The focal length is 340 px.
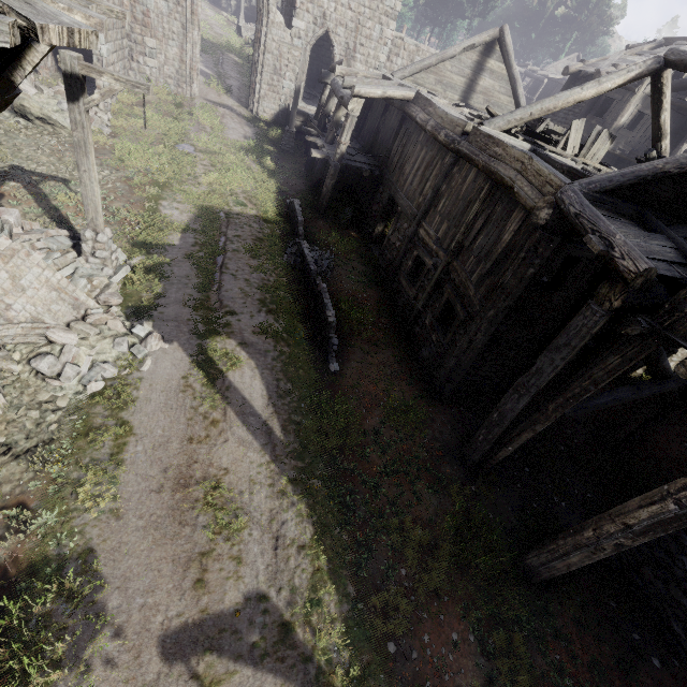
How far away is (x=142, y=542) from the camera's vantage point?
5500 mm

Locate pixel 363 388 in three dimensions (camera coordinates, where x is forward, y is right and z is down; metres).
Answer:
(9.45, 0.55, 1.22)

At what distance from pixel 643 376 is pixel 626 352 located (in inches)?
331

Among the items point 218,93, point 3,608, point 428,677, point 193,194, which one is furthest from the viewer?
point 218,93

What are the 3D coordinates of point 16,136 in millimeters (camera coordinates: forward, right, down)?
(12594, -11984, -7576)

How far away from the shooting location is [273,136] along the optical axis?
66.4 ft

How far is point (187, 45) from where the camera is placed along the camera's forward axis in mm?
18969

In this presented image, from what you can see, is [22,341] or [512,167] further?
[512,167]

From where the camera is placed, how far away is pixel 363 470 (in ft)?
25.4

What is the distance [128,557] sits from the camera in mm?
5312

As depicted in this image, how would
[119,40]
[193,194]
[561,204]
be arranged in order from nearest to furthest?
[561,204] < [193,194] < [119,40]

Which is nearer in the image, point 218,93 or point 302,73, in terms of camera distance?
point 302,73

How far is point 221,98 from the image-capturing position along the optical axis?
72.1 feet

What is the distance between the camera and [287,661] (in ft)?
16.5

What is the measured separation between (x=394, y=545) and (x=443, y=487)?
6.55 ft

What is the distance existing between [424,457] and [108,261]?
31.2 ft

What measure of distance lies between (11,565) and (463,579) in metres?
7.29

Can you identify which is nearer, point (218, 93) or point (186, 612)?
point (186, 612)

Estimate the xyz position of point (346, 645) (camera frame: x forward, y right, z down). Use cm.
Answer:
(534, 4, 470)

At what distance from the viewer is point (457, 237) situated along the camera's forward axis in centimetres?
969

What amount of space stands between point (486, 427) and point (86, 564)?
785 centimetres

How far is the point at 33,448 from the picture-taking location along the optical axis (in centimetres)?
607

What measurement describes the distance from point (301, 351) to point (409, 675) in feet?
22.3
